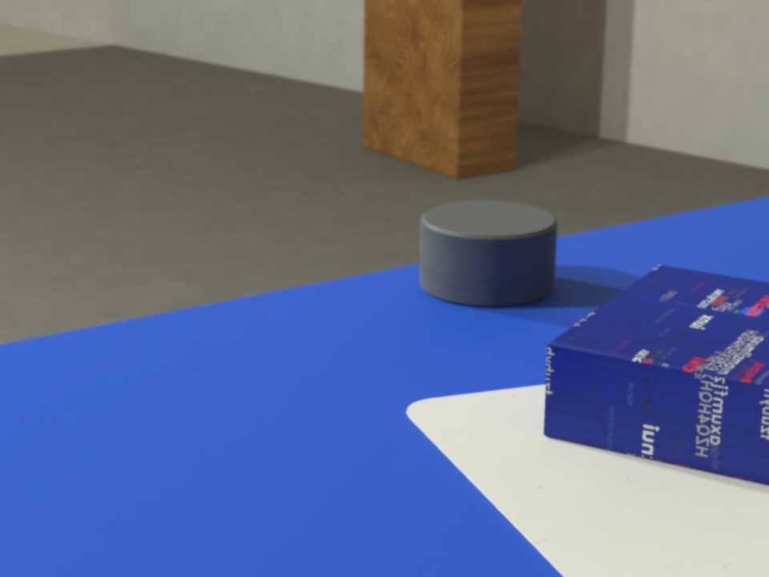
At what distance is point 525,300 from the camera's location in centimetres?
57.0

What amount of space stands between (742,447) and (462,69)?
319.8 centimetres

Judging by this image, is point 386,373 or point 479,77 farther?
point 479,77

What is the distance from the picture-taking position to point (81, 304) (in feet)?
9.321

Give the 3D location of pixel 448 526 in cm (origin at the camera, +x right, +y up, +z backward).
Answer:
(1.5, -5.7, -41.2)

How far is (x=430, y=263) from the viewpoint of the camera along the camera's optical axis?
22.64 inches

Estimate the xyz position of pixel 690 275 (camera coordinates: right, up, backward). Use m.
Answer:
(0.091, 0.004, -0.513)

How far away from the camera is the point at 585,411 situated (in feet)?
1.492

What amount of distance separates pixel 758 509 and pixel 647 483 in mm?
29

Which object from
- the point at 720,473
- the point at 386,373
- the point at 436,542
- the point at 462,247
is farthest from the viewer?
the point at 462,247

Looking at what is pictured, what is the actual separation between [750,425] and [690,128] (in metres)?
3.542

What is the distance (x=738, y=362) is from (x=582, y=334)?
0.043 meters

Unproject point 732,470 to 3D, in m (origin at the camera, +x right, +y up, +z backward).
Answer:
(0.088, -0.046, -0.438)

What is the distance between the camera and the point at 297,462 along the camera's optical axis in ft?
1.468

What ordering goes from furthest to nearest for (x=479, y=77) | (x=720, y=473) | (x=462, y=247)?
(x=479, y=77) → (x=462, y=247) → (x=720, y=473)

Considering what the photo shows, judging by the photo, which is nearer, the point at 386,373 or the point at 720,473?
the point at 720,473

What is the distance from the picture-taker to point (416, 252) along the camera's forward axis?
314.9 cm

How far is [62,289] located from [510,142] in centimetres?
118.9

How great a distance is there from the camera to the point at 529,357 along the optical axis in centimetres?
52.5

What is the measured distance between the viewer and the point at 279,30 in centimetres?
469.9

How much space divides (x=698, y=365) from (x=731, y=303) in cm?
5.4

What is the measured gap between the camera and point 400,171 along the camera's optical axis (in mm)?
3733
